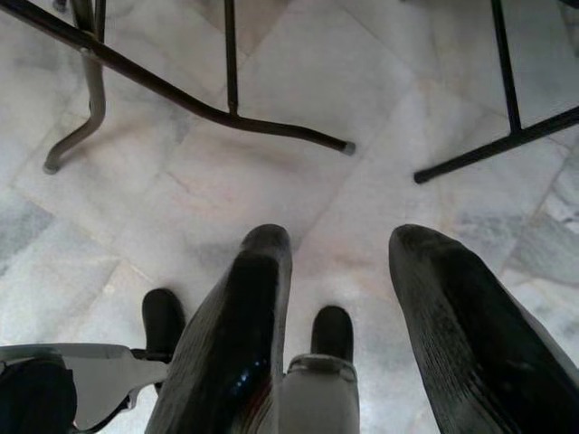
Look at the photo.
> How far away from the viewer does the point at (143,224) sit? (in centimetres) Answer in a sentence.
Seen from the camera, the point at (143,224) lies at a depth of 71.6 centimetres.
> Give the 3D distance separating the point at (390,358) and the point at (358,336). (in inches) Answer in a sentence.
The Euclidean distance from the point at (390,358) to the point at (358,336) measures 2.5 inches.
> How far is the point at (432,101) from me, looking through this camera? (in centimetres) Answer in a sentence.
The depth of the point at (432,101) is 71.7 centimetres.
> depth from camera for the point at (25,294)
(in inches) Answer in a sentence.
The distance from the camera to the point at (25,294) is 28.1 inches.
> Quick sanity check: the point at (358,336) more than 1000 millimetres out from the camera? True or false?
False.
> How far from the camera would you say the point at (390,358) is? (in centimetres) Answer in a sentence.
Measured from the camera, the point at (390,358) is 62.1 centimetres away.
